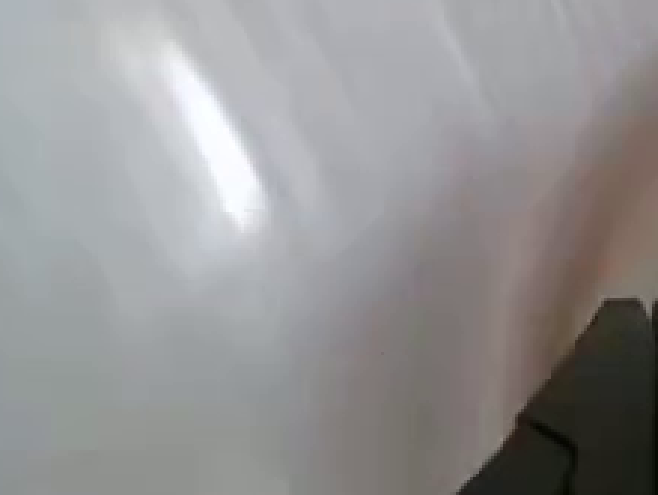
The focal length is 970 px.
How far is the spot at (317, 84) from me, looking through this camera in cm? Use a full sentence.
The distance from the camera to the spot at (317, 84) comes out to 26.1 centimeters.
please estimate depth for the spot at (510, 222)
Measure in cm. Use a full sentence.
Seen from the camera, the spot at (510, 222) lies at a depth of 27.2 centimeters.
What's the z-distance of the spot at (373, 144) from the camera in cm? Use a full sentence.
Seen from the camera, the spot at (373, 144) lies at a depth of 26.3 centimeters.
